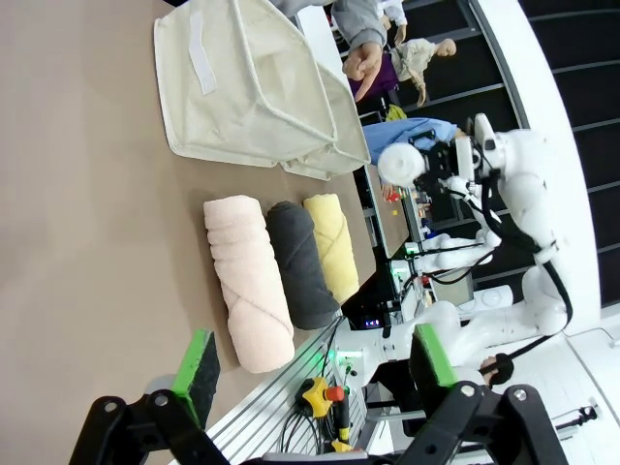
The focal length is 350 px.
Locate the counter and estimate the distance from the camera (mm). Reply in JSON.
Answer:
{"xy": [86, 243], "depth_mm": 271}

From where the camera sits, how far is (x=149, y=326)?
12.47 inches

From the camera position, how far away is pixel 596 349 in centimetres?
291.0

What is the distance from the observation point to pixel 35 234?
0.730 feet

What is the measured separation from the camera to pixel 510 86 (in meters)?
3.38

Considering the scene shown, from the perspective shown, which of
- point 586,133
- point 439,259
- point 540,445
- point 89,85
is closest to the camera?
point 540,445

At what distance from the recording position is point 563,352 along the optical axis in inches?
127.34

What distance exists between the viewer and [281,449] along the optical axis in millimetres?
678

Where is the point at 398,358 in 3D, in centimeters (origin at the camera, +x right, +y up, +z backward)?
(27.1, -36.9, -100.9)

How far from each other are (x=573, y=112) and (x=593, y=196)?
3.315ft

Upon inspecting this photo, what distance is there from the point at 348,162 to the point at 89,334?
2.113ft

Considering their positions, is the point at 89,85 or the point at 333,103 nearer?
the point at 89,85

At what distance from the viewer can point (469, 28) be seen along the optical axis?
3.42 metres

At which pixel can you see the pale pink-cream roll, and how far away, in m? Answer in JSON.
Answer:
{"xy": [247, 295], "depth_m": 0.394}

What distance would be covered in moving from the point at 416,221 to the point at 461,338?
6.495 ft

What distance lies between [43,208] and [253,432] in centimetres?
57.4

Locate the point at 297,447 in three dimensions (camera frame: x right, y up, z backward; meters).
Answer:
(-0.028, -0.499, -0.738)

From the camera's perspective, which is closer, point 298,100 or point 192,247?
point 192,247

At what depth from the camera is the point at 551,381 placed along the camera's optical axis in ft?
9.23
